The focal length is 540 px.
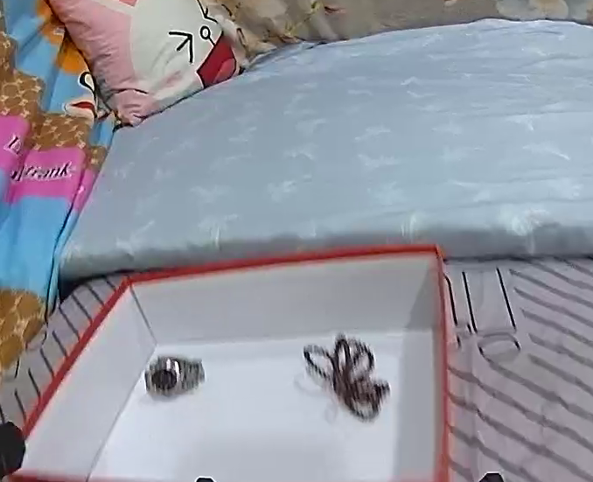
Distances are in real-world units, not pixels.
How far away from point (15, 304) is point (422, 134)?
475 mm

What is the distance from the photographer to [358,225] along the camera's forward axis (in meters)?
0.441

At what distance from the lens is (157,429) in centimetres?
33.3

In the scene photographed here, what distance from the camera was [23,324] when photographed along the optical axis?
19.49 inches

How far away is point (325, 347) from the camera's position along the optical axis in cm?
36.6

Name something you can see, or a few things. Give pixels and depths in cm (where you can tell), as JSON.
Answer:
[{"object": "dark bead string", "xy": [345, 374]}, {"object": "silver watch", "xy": [172, 374], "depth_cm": 35.7}]

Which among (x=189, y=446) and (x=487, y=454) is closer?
(x=487, y=454)

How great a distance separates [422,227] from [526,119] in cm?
28.2

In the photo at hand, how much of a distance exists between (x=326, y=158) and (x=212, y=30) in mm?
659

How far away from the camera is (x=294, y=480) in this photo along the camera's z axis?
0.273 m

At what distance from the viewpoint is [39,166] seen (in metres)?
0.674

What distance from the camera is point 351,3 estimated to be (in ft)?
3.594

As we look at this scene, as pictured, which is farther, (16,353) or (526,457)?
(16,353)

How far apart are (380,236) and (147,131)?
0.568 meters

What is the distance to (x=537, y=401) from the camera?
28.0 cm

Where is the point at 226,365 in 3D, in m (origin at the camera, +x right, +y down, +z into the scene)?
(-0.050, 0.086, 0.374)

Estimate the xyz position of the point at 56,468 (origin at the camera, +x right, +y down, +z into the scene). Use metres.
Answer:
(-0.147, 0.127, 0.281)

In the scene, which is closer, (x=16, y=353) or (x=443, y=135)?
(x=16, y=353)
